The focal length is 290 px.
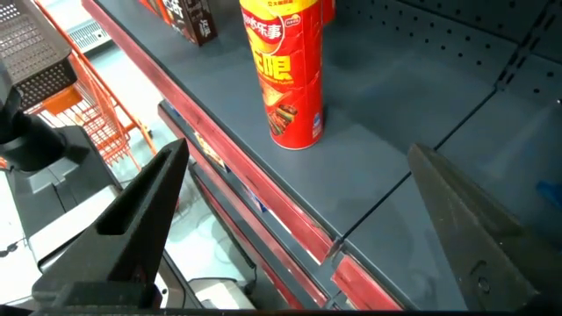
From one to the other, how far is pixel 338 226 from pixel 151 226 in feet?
0.757

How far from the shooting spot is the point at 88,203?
0.445m

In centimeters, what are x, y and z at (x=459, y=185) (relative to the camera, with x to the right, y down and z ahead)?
(5.8, 0.9, 9.2)

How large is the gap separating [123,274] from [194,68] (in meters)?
0.429

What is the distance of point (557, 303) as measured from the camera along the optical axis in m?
0.060

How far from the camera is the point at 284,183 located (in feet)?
1.067

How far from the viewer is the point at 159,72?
0.469 metres

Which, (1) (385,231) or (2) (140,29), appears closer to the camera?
(1) (385,231)

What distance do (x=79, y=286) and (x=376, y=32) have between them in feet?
1.640

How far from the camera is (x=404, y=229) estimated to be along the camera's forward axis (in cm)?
27.9

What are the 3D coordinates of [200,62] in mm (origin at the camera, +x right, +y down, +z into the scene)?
(-127, -153, 458)

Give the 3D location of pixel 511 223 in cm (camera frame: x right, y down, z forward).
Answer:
(6.4, 1.8, 7.8)

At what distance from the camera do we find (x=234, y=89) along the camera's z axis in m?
0.420

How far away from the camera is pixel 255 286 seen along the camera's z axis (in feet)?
3.497

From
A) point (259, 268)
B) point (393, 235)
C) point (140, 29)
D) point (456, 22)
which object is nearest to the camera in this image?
point (393, 235)

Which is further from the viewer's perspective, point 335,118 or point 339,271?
point 335,118

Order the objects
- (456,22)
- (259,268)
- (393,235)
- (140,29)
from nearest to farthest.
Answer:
(393,235)
(456,22)
(140,29)
(259,268)

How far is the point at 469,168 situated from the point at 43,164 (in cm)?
63.0

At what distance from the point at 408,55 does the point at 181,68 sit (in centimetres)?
35.0

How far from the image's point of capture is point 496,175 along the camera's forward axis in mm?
301

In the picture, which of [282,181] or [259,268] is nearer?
[282,181]

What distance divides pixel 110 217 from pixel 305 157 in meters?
0.273

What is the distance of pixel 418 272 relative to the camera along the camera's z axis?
256 mm
